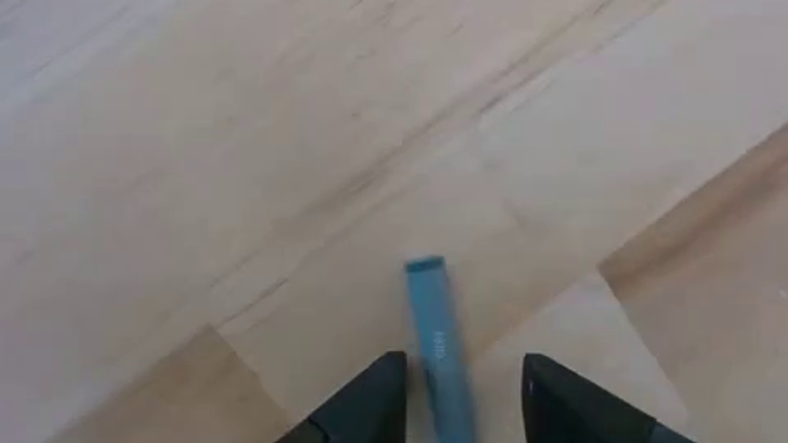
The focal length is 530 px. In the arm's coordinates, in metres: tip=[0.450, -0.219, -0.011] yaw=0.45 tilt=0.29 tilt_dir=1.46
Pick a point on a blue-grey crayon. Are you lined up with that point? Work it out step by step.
Blue-grey crayon: at (445, 406)
Where the gripper would land: (472, 381)
Gap right in the picture ≈ -0.007 m
Gap up in the picture ≈ -0.003 m
Picture right, in the arm's axes = (cos(yaw), sin(yaw)) = (cos(0.45), sin(0.45)) = (0.900, 0.435)
Picture up, in the arm's axes = (-sin(yaw), cos(yaw)) = (-0.435, 0.900)
Move = gap right × picture right + gap up × picture up = -0.007 × (0.900, 0.435) + (-0.003) × (-0.435, 0.900) = (-0.005, -0.006) m
Target = tip + move = (0.450, -0.219) + (-0.005, -0.006) = (0.445, -0.225) m
Distance to move = √((-0.005)² + (-0.006)²) = 0.008 m
Lined up (within 0.02 m)? 0.008 < 0.02, so yes
